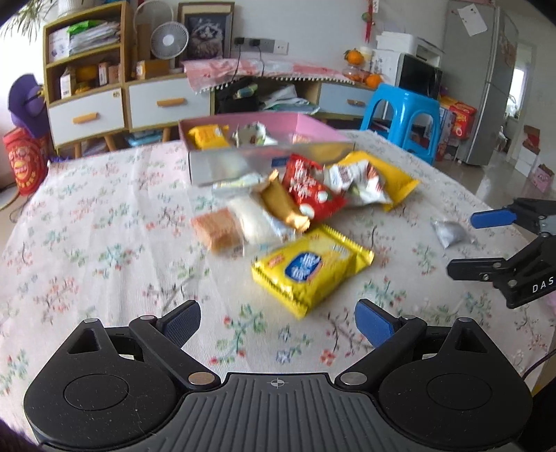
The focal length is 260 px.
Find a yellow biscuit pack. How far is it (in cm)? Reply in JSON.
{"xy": [309, 266], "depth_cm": 19.7}
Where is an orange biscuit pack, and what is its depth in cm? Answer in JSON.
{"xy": [217, 233], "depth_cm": 22.1}
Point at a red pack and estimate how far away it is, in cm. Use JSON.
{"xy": [309, 190], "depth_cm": 25.6}
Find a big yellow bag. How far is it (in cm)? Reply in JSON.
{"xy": [389, 177], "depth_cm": 30.5}
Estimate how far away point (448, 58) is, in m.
1.383
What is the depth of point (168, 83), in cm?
87.5
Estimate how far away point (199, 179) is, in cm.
31.4
